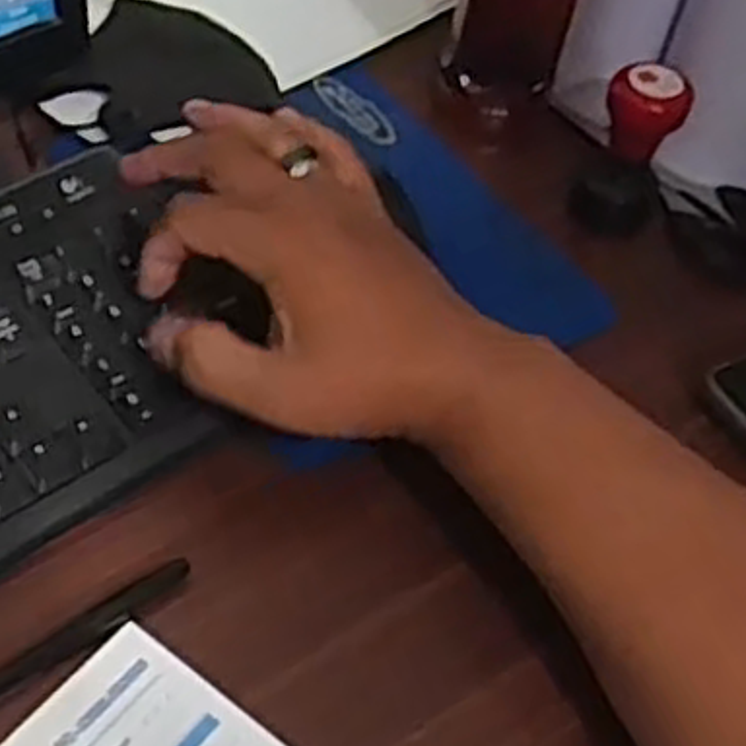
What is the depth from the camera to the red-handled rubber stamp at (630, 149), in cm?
57.4
